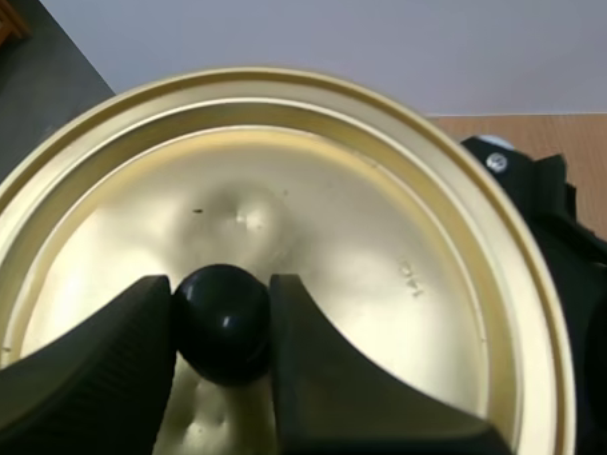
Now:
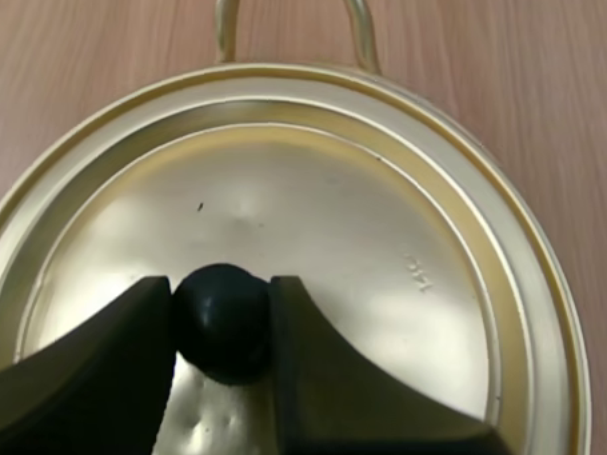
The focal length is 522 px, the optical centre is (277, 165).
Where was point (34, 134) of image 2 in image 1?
hidden
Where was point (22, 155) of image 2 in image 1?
hidden
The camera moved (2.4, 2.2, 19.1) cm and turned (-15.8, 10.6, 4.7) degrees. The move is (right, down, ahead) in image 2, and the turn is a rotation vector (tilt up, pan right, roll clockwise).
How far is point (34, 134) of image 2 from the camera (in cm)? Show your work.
In image 1: hidden, so can't triangulate
Estimated depth ~ 26.9 cm
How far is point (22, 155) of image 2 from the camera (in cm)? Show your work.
In image 1: hidden, so can't triangulate
Estimated depth ~ 26.6 cm
